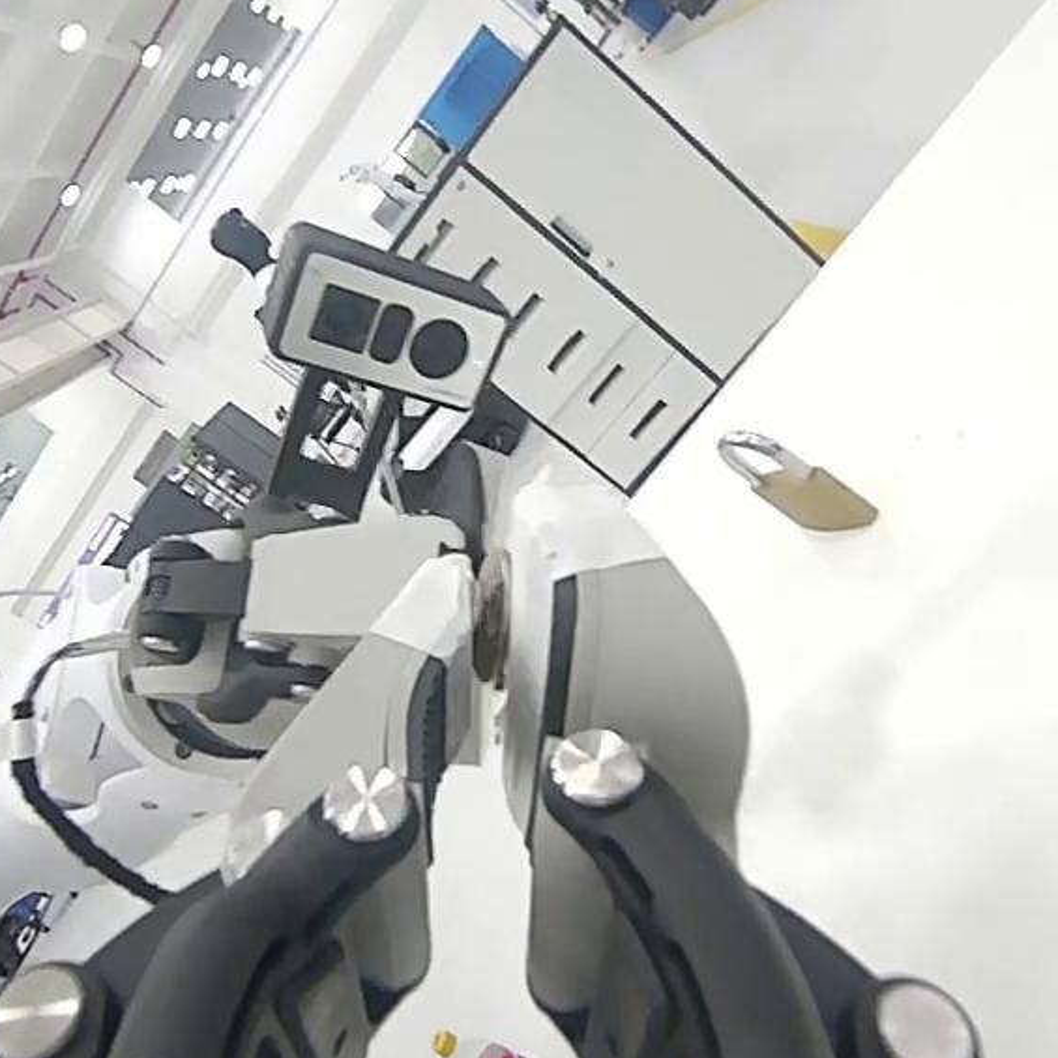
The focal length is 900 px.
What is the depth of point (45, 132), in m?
5.367
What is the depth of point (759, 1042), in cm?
6.4
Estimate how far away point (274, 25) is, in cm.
568.9
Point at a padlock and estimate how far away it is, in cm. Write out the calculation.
Position in the image: (781, 478)
Edges: (723, 439), (859, 529)
Size in the image = sqrt((859 - 723)^2 + (529 - 439)^2) = 163 px
Real size ≈ 6.6 cm
Depth = focal length * real size / size in the image = 900 * 6.6 / 163 = 36.4 cm
